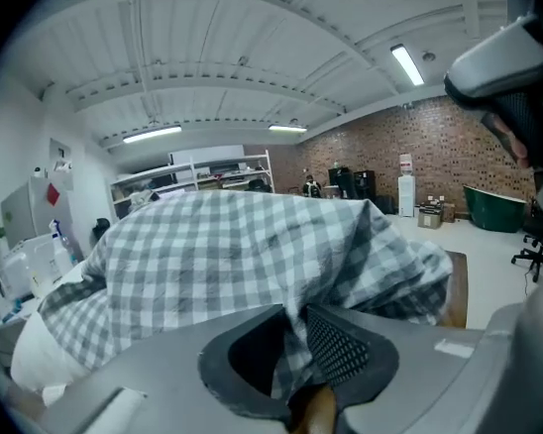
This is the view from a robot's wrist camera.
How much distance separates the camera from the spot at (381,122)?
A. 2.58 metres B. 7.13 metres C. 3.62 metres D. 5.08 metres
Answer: A.
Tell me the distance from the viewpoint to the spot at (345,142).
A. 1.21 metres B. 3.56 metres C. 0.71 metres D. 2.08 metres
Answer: B.
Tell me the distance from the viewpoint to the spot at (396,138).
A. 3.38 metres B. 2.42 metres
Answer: B.
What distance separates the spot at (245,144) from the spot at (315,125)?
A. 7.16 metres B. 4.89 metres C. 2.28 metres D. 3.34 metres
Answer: C.
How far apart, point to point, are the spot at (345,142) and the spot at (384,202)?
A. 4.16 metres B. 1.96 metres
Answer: B.
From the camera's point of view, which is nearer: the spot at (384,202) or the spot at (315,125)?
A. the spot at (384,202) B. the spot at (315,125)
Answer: A.
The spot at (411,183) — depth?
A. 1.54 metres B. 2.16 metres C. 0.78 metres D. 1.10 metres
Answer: B.
